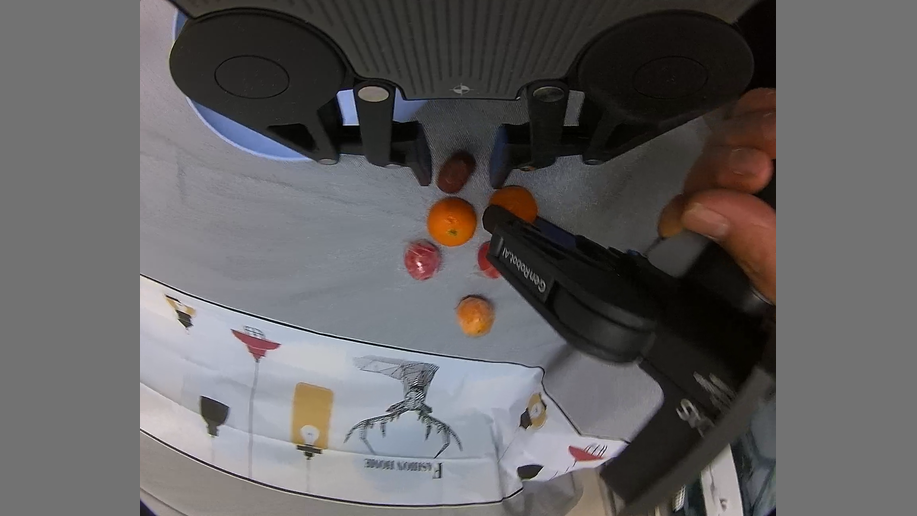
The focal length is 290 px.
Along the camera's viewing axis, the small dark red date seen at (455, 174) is 203 millimetres out.
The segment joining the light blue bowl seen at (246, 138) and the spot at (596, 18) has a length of 204 millimetres.
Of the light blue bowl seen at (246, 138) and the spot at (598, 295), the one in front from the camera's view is the spot at (598, 295).
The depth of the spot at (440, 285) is 296 millimetres.
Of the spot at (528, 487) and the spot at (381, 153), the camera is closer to the spot at (381, 153).
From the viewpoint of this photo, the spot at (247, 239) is 230 millimetres away.
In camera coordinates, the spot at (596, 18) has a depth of 34 millimetres.
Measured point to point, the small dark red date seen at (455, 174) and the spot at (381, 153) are 119 millimetres apart.
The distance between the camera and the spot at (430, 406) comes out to 442 millimetres.
